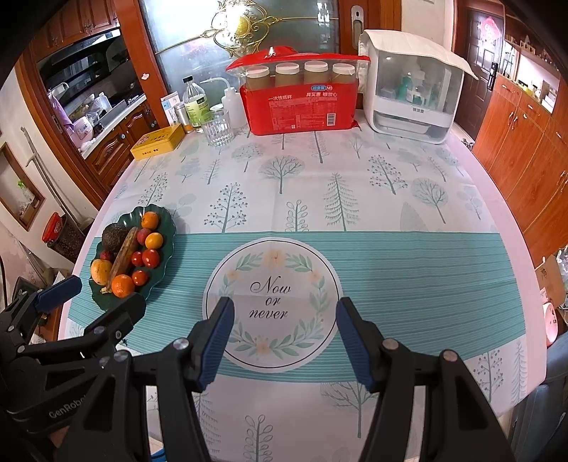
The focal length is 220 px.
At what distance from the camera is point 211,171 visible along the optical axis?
47.2 cm

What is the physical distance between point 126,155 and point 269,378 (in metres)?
1.774

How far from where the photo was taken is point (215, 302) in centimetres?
30.3

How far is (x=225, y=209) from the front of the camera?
15.76 inches

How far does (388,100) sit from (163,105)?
0.708 m

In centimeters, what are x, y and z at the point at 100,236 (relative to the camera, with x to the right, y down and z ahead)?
(-48.1, -2.0, 41.4)

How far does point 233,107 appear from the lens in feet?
1.725

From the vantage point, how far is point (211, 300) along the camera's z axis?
1.003ft

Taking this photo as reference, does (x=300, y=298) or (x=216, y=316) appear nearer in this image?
(x=216, y=316)

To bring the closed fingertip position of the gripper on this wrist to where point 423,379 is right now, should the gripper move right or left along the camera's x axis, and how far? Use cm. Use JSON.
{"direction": "right", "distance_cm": 5.2}

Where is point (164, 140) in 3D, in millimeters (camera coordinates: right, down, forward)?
(-365, -316, 532)

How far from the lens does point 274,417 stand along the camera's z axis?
21.1cm

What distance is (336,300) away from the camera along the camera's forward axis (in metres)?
0.290

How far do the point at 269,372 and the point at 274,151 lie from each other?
1.493ft

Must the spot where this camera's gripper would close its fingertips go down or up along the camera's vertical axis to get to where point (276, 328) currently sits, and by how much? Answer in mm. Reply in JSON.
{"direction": "down", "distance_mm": 76}

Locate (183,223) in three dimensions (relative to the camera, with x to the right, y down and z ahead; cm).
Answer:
(-19.9, -4.1, 39.4)

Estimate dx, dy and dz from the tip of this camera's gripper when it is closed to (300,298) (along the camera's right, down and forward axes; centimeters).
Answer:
(2.1, 3.8, 16.7)

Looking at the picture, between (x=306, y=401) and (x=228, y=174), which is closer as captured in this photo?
(x=306, y=401)

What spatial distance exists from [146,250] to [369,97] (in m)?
0.611

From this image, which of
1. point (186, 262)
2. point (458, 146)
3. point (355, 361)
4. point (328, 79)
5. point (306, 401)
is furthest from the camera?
point (458, 146)

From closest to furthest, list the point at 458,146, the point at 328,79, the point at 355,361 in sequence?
the point at 355,361
the point at 328,79
the point at 458,146

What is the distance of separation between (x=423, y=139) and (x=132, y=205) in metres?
0.807

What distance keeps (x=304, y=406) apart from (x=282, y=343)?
91mm

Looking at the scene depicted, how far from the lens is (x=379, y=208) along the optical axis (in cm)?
36.6

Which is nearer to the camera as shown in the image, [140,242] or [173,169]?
[140,242]

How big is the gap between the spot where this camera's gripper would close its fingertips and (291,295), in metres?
0.174

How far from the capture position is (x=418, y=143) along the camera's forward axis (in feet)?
1.547
